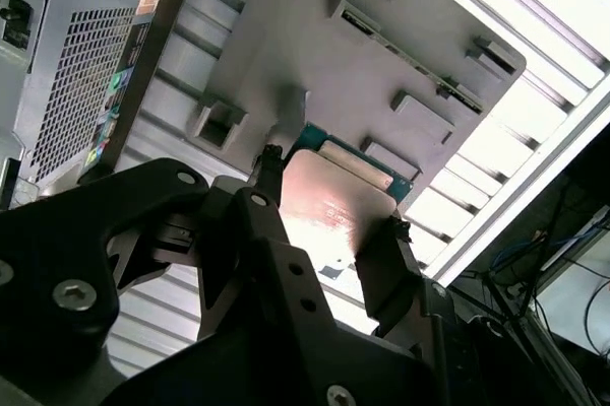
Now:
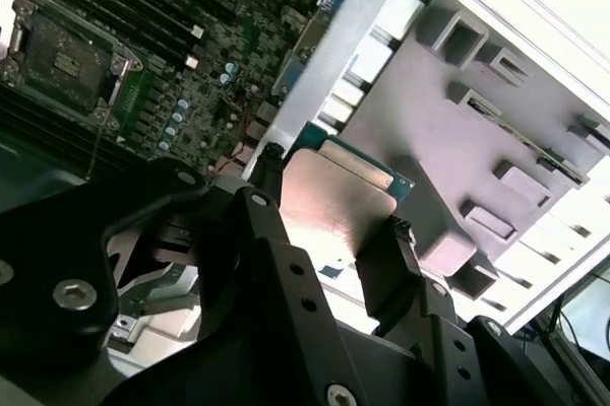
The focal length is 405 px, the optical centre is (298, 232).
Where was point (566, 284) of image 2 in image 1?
[489, 238]
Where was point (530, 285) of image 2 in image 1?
[450, 239]
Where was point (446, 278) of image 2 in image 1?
hidden
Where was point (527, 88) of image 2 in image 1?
[415, 5]
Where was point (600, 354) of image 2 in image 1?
[579, 344]
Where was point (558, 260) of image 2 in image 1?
[478, 210]
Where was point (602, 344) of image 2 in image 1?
[581, 333]
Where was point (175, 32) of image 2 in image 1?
out of view
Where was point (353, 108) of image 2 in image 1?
[230, 31]
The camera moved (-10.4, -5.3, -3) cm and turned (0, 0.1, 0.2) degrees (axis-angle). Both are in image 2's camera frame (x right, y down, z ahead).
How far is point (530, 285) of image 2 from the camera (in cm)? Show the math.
In image 1: (450, 239)
Lens distortion: small
With the camera's turn undone = (450, 239) rotated by (0, -0.1, -0.2) degrees = (449, 238)
Disparity in x = 449 - 530 = -81 px
Pixels from centre = 449 - 298 = 151 px
Depth = (focal length * move right - pixels from centre * move ahead) / disparity = (405 * (-10.4) - 151 * (-3)) / (-81) = (-4212 - (-453)) / (-81) = -3759 / (-81) = 46.4 cm
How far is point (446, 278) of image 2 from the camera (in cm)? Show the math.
In image 1: hidden, so can't triangulate
Estimated depth ~ 41.0 cm
